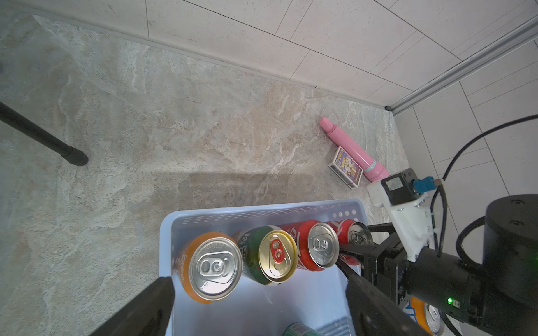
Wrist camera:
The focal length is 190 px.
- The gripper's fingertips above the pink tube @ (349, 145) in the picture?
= no
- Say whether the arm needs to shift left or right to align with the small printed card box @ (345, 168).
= right
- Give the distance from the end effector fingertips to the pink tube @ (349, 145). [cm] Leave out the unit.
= 43.7
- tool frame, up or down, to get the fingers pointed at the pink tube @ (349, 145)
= down
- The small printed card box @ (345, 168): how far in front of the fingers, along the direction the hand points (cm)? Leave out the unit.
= 34.4
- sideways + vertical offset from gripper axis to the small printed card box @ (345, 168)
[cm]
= 20.0 right / 9.8 down
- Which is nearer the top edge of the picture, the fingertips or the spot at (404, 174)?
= the spot at (404, 174)
